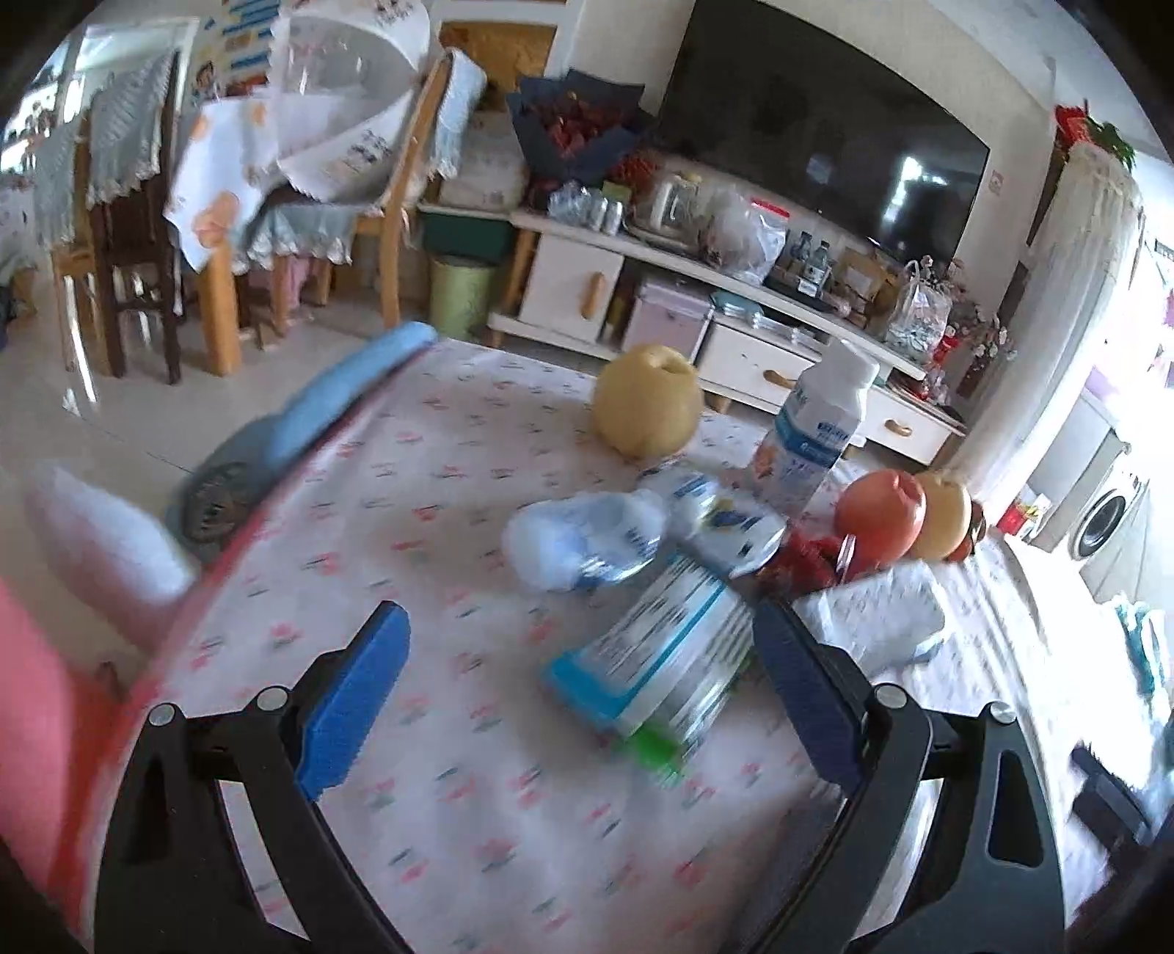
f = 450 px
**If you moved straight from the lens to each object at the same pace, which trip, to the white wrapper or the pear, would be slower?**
The pear

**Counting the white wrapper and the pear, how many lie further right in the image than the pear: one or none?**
One

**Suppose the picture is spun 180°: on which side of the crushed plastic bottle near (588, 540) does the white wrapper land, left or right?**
Left

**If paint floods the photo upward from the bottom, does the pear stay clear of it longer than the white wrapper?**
Yes

